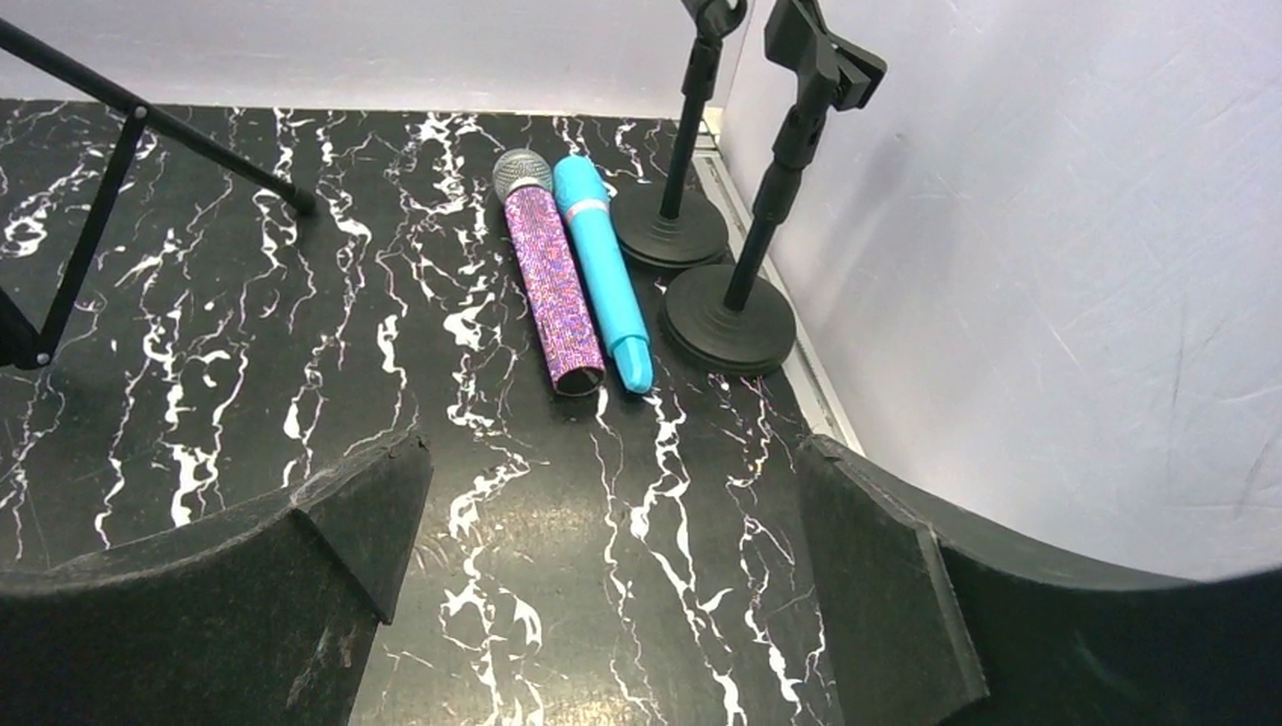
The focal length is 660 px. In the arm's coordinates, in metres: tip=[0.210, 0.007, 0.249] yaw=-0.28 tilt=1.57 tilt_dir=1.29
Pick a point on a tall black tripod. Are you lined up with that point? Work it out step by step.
Tall black tripod: pixel (29, 344)
Spot straight below the gripper: (553, 707)
Gap right in the picture ≈ -0.318 m
Gap up in the picture ≈ 0.177 m
Picture right, in the arm's axes = (cos(yaw), sin(yaw)) = (cos(-0.28), sin(-0.28)) = (0.961, -0.276)
Picture up, in the arm's axes = (-sin(yaw), cos(yaw)) = (0.276, 0.961)
Move = gap right · picture right + gap up · picture up = -0.318 · (0.961, -0.276) + 0.177 · (0.276, 0.961) = (-0.257, 0.258) m
Goal = tip + move = (0.210, 0.007) + (-0.257, 0.258) = (-0.047, 0.265) m
Length of the move = √((-0.257)² + 0.258²) = 0.364 m
Lined up (within 0.02 m)? 0.364 ≥ 0.02, so no
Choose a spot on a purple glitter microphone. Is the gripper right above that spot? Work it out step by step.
Purple glitter microphone: pixel (522, 173)
Spot straight below the gripper: (553, 707)
Gap right in the picture ≈ -0.056 m
Gap up in the picture ≈ 0.389 m
Picture right, in the arm's axes = (cos(yaw), sin(yaw)) = (cos(-0.28), sin(-0.28)) = (0.961, -0.276)
Picture up, in the arm's axes = (-sin(yaw), cos(yaw)) = (0.276, 0.961)
Move = gap right · picture right + gap up · picture up = -0.056 · (0.961, -0.276) + 0.389 · (0.276, 0.961) = (0.054, 0.389) m
Goal = tip + move = (0.210, 0.007) + (0.054, 0.389) = (0.264, 0.396) m
Length of the move = √(0.054² + 0.389²) = 0.393 m
Lined up (within 0.02 m)? 0.393 ≥ 0.02, so no
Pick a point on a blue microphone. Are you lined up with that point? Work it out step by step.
Blue microphone: pixel (581, 192)
Spot straight below the gripper: (553, 707)
Gap right in the picture ≈ -0.006 m (as if seen from straight overhead; perspective puts the point's pixel right of the landing spot)
Gap up in the picture ≈ 0.378 m
Picture right, in the arm's axes = (cos(yaw), sin(yaw)) = (cos(-0.28), sin(-0.28)) = (0.961, -0.276)
Picture up, in the arm's axes = (-sin(yaw), cos(yaw)) = (0.276, 0.961)
Move = gap right · picture right + gap up · picture up = -0.006 · (0.961, -0.276) + 0.378 · (0.276, 0.961) = (0.099, 0.365) m
Goal = tip + move = (0.210, 0.007) + (0.099, 0.365) = (0.309, 0.372) m
Length of the move = √(0.099² + 0.365²) = 0.378 m
Lined up (within 0.02 m)? 0.378 ≥ 0.02, so no
